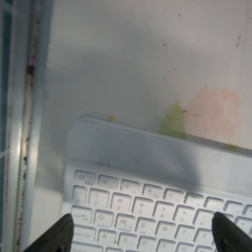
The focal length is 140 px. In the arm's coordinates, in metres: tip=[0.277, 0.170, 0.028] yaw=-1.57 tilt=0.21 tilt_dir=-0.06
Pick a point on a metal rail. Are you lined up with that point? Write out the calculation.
Metal rail: at (23, 131)
Spot straight below the gripper: (142, 195)
Gap right in the picture ≈ -0.126 m
Gap up in the picture ≈ 0.038 m
Picture right, in the arm's axes = (cos(yaw), sin(yaw)) = (cos(-1.57), sin(-1.57)) = (0.001, -1.000)
Picture up, in the arm's axes = (-sin(yaw), cos(yaw)) = (1.000, 0.001)
Move = gap right × picture right + gap up × picture up = -0.126 × (0.001, -1.000) + 0.038 × (1.000, 0.001) = (0.038, 0.126) m
Target = tip + move = (0.277, 0.170) + (0.038, 0.126) = (0.315, 0.296) m
Distance to move = √(0.038² + 0.126²) = 0.132 m
Lined up (within 0.02 m)? 0.132 ≥ 0.02, so no
